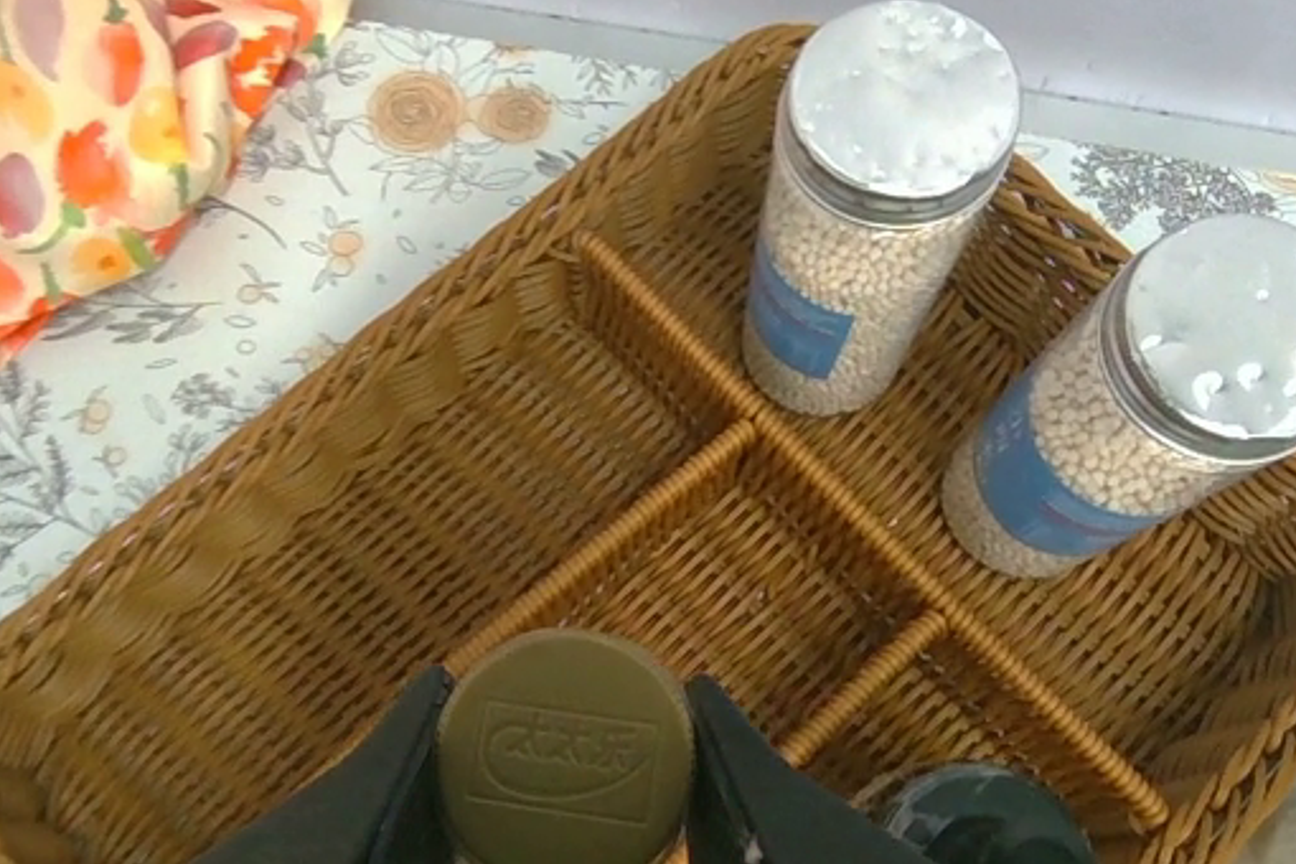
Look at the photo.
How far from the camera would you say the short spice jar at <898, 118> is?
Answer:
263 millimeters
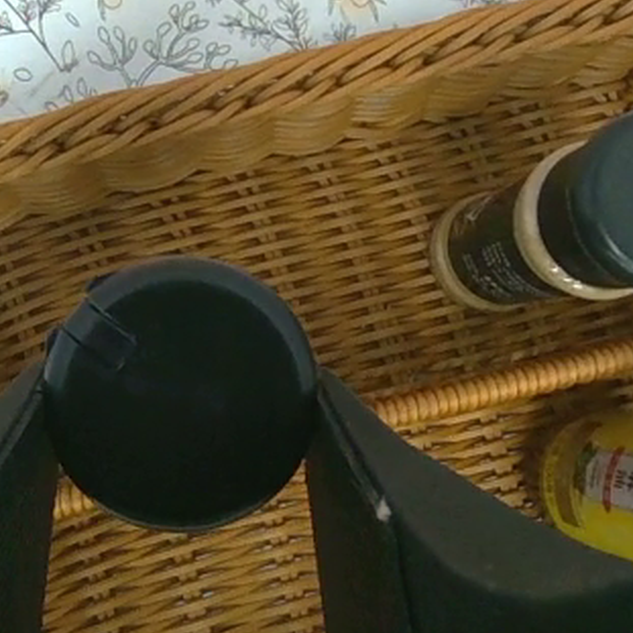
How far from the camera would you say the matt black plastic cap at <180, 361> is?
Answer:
124 millimeters
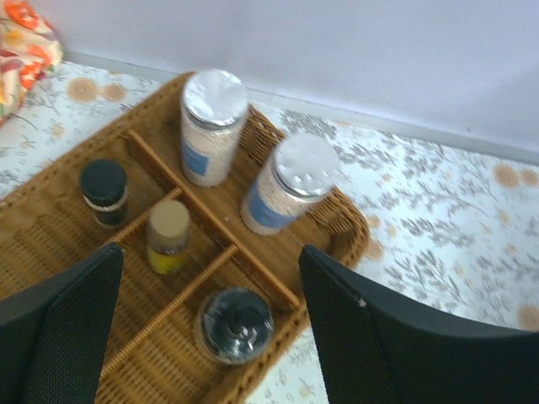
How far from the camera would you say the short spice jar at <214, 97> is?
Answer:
310 millimeters
